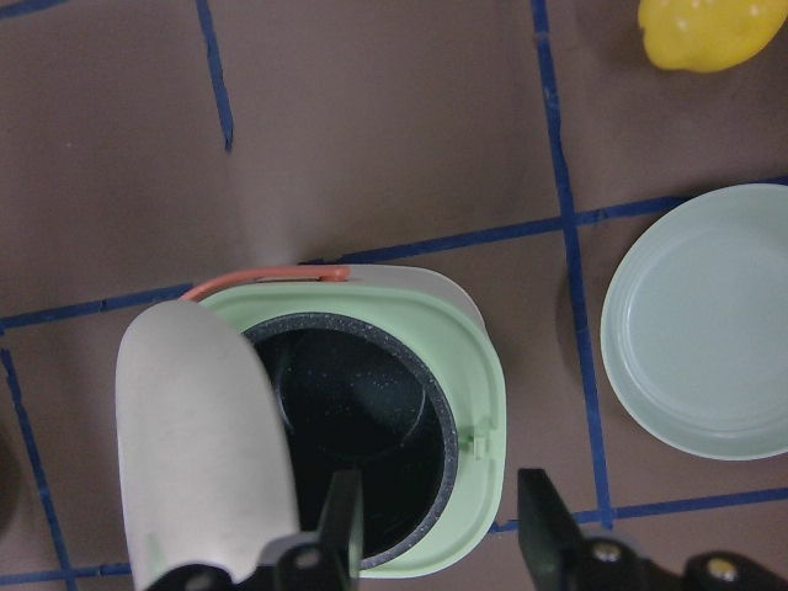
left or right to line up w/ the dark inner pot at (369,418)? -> From what I can see, left.
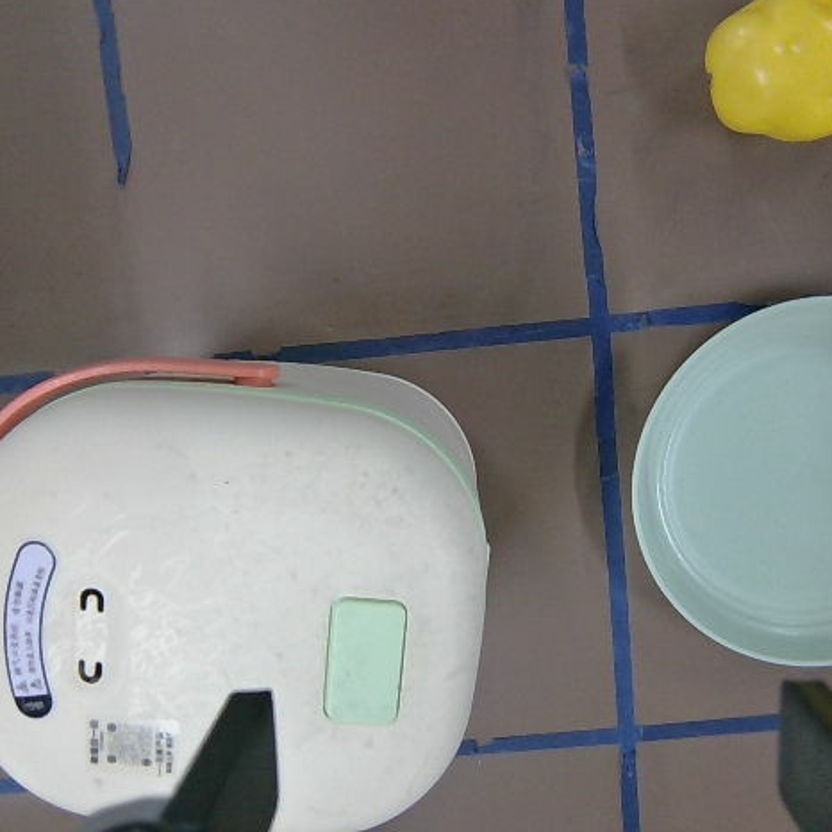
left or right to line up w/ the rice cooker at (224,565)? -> From what I can see, left.
